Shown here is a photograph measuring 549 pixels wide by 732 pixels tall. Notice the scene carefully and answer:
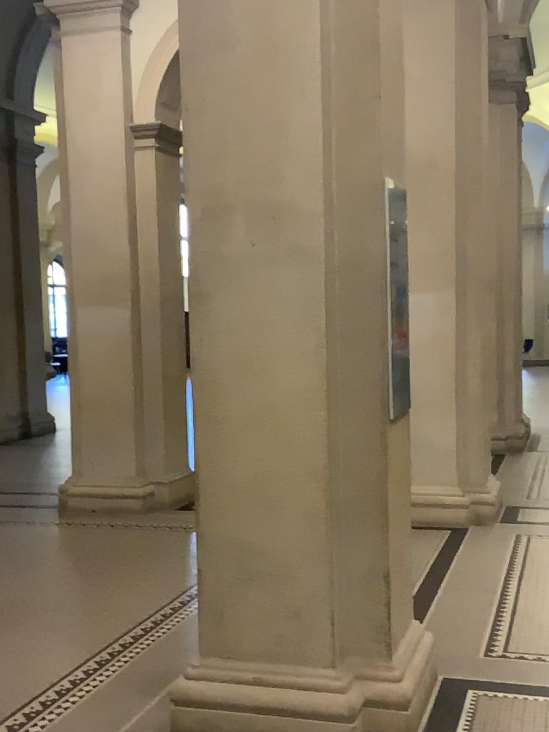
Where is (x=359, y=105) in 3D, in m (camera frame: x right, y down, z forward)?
(0.31, -0.95, 3.64)

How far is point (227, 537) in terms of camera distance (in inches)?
147

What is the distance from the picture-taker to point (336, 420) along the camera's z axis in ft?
12.1

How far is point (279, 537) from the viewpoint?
12.1ft

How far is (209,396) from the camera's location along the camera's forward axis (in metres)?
3.74

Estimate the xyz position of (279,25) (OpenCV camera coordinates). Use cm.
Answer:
(2, -121, 357)

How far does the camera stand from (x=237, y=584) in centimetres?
374

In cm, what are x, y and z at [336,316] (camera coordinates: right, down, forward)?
(23, -18, 366)

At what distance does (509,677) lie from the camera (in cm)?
416

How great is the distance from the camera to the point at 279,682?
3.69 metres

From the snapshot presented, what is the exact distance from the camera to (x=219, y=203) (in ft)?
12.0

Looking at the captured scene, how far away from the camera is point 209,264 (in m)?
3.68
